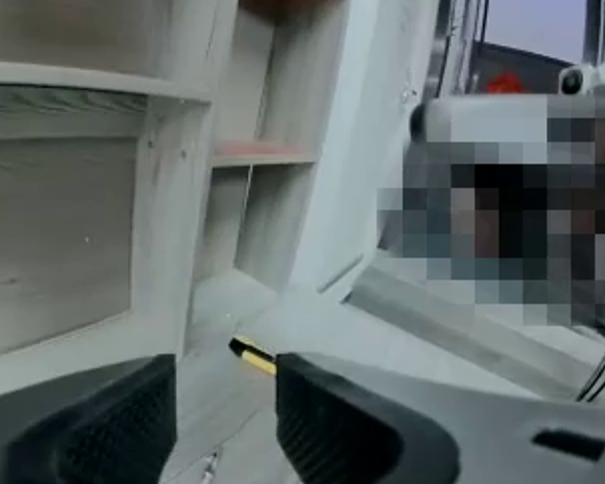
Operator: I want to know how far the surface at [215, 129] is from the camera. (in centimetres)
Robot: around 27 cm
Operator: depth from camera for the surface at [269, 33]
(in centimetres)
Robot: around 46 cm
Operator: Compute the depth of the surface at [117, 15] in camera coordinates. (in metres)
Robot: around 0.23 m
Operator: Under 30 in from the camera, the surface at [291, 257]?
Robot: yep
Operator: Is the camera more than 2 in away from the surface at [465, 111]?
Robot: yep
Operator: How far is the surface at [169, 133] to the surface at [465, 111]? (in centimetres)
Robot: around 28 cm
